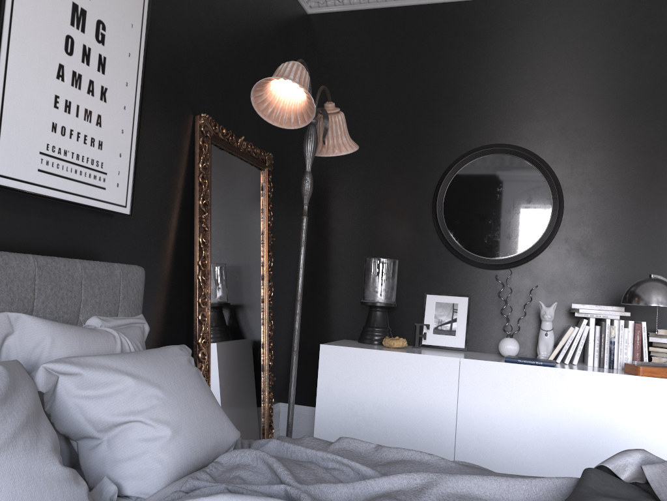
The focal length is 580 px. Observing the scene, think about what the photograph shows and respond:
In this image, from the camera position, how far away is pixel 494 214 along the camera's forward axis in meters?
4.20

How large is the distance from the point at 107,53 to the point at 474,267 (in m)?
2.84

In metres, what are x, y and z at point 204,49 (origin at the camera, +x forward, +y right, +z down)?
(3.31, -0.74, -1.21)

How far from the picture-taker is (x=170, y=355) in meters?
2.08

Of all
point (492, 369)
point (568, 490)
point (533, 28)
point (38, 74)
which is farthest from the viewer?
point (533, 28)

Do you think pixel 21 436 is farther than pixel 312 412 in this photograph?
No

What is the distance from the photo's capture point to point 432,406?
363cm

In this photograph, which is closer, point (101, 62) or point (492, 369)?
point (101, 62)

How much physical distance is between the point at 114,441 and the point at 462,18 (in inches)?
155

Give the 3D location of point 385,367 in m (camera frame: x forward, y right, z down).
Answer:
(3.74, 0.34, 0.68)

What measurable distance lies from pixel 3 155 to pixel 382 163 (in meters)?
2.97

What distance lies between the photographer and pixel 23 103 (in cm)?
208

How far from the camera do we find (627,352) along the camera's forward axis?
362cm

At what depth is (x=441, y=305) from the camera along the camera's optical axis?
4266 mm

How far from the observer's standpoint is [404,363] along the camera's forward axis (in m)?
3.70

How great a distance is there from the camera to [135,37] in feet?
8.71

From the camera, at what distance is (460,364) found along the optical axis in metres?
3.60

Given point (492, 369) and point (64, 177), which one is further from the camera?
point (492, 369)

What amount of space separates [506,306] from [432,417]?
3.46 ft

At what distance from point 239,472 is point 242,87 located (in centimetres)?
275

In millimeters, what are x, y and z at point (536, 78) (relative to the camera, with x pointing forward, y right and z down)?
(4212, 1480, -1336)

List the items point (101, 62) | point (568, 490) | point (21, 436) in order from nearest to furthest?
point (21, 436) → point (568, 490) → point (101, 62)

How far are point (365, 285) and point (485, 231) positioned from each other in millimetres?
963
